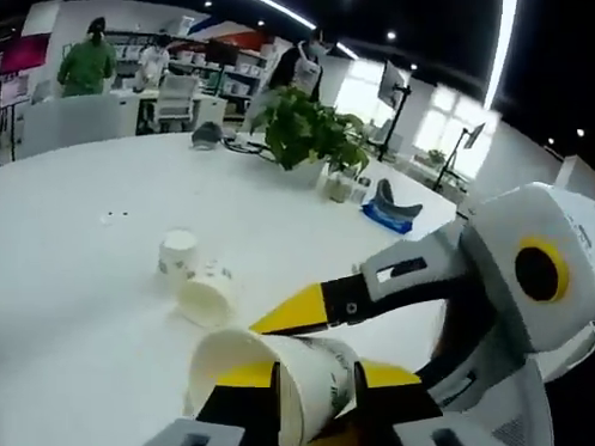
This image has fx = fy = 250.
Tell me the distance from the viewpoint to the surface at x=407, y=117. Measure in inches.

Its depth is about 191.3 in.

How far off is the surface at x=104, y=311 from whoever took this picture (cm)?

It's roughly 25.8 cm from the lens.

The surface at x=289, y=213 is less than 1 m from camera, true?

Yes

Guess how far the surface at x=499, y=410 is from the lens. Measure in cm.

Estimated at 17.5 cm.

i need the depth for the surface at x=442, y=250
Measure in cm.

Somewhere near 12.2 cm.

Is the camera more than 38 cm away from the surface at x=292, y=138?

Yes

